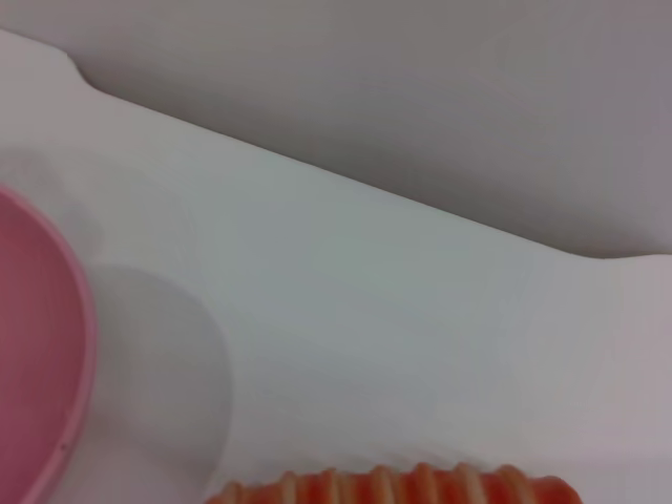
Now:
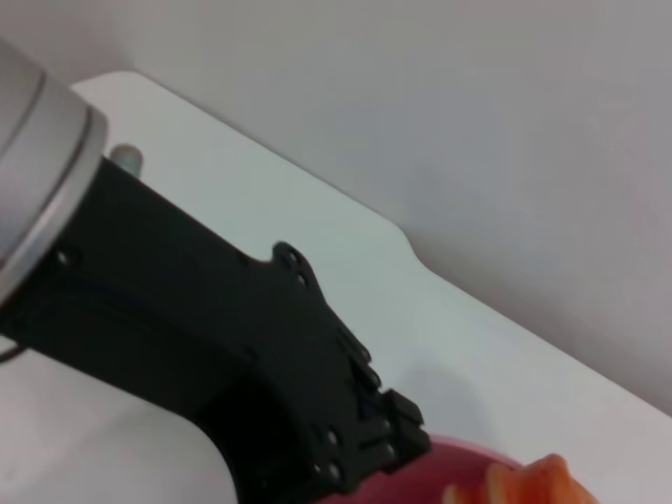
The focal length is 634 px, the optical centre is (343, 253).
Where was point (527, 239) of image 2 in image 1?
[180, 23]
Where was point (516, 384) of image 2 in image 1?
[201, 190]
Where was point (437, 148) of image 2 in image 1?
out of view
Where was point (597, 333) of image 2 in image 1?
[285, 115]
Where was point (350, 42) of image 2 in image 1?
out of view
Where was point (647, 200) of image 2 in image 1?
out of view
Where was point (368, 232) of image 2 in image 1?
[21, 63]
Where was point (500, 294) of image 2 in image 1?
[187, 100]
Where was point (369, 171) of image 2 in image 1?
out of view
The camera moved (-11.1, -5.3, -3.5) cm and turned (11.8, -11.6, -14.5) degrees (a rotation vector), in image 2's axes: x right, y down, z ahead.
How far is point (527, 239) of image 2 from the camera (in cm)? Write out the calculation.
In image 1: (180, 23)
Lens distortion: small
With the camera's turn undone = (180, 23) rotated by (-11.8, 11.6, 14.5) degrees = (358, 150)
Parallax in x = 358 - 527 = -169 px
Pixels from centre = 358 - 343 = 15 px
Depth = (focal length * move right - pixels from centre * move ahead) / parallax = (634 * (-11.1) - 15 * (-3.5)) / (-169) = (-7037.4 - (-52.5)) / (-169) = -6984.9 / (-169) = 41.3 cm
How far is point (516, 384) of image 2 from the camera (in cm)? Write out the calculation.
In image 1: (201, 190)
Lens distortion: small
With the camera's turn undone = (201, 190) rotated by (-11.8, 11.6, 14.5) degrees = (334, 303)
Parallax in x = 334 - 516 = -182 px
Pixels from centre = 334 - 343 = -9 px
Depth = (focal length * move right - pixels from centre * move ahead) / parallax = (634 * (-11.1) - (-9) * (-3.5)) / (-182) = (-7037.4 - 31.5) / (-182) = -7068.9 / (-182) = 38.8 cm
